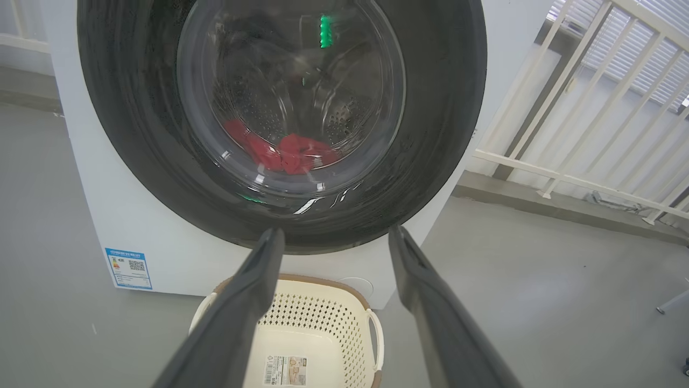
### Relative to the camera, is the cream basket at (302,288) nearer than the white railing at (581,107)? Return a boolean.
true

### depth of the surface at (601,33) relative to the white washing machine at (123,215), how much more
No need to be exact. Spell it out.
twenty-seven inches

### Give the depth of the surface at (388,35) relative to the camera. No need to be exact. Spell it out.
fourteen inches

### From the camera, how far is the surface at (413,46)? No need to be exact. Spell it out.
thirteen inches

